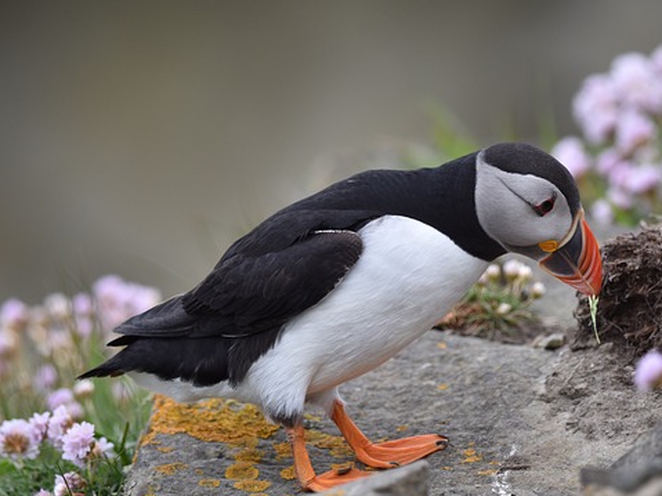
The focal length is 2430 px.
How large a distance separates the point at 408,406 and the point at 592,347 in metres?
0.97

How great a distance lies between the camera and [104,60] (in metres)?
30.3

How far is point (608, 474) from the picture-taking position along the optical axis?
231 inches

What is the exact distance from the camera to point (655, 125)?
14.1 metres

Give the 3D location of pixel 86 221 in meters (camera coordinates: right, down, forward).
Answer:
(-2.80, -0.30, 27.86)

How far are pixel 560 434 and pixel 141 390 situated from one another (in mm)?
3659

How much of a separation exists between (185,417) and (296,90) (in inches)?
768

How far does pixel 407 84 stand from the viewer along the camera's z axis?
29.0 m

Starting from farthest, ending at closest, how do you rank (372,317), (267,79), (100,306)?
(267,79) → (100,306) → (372,317)

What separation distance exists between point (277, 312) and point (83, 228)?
19.0 meters

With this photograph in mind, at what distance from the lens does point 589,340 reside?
31.7ft

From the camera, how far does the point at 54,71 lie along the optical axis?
1197 inches

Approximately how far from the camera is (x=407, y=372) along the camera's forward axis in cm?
1075

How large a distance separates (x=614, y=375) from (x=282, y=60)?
833 inches

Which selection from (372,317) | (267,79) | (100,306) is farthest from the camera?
(267,79)

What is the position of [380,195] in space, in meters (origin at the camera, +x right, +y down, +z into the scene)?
(0.19, -0.20, 9.05)

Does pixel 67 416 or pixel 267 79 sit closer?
pixel 67 416

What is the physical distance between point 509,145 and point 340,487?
2469 mm

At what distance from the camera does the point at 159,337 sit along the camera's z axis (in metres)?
9.32

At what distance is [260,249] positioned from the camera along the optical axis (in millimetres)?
9068

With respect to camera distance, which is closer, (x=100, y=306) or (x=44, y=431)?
(x=44, y=431)

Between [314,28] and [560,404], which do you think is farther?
[314,28]

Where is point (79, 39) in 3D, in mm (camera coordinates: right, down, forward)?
(-3179, -2638, 30791)
